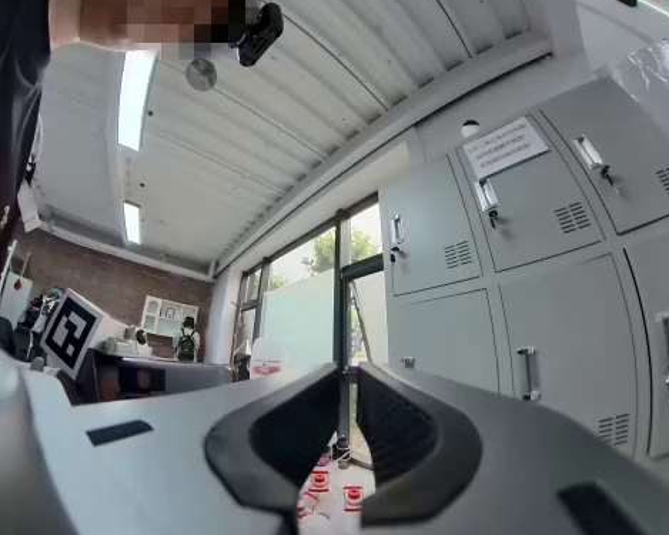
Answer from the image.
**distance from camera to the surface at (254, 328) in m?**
3.11 m

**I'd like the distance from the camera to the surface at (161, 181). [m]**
2.15 m

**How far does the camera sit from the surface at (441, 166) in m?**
0.61 m

